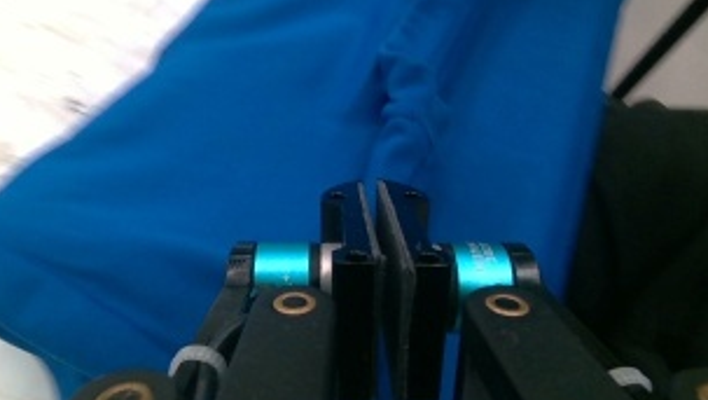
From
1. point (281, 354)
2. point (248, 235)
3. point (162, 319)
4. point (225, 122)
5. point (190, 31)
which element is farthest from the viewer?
point (190, 31)

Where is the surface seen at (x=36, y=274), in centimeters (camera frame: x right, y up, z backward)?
(-8.1, -1.9, -12.3)

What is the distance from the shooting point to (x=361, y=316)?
0.085 metres

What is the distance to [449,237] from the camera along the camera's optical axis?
14.1cm

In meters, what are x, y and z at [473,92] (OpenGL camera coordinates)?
(0.041, 0.037, -0.179)

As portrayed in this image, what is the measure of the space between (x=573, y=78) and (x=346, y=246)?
0.443 ft

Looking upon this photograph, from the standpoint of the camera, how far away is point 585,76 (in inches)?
7.37

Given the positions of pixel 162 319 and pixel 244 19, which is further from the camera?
pixel 244 19

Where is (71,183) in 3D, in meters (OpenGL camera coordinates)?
(-0.087, 0.005, -0.152)

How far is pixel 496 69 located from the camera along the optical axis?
18.5cm

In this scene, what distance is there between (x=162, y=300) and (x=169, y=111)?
0.240 ft

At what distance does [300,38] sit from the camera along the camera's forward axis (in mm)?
189

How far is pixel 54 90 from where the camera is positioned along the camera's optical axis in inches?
7.12

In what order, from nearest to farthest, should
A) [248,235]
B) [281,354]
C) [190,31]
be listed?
[281,354]
[248,235]
[190,31]

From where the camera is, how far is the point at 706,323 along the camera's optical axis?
260mm

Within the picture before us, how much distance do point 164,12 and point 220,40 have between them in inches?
1.37

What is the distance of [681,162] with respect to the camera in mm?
308

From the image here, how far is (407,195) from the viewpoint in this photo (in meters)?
0.106

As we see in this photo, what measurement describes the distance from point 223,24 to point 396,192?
0.123 m

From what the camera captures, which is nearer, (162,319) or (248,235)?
(162,319)

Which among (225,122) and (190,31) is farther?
(190,31)

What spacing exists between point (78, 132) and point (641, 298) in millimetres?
287

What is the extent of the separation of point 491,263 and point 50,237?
0.116 m
